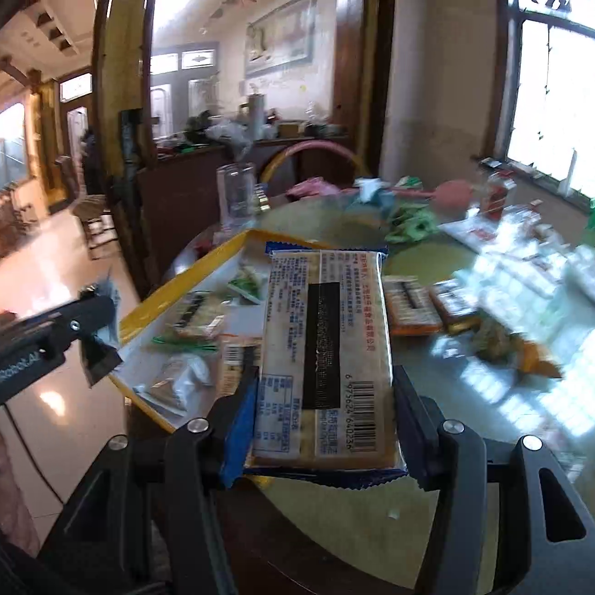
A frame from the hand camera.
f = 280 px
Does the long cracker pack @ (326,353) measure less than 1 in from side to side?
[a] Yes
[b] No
b
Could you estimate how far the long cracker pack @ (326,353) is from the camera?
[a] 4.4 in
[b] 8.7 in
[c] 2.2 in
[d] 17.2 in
a
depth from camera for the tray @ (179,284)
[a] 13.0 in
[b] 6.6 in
a
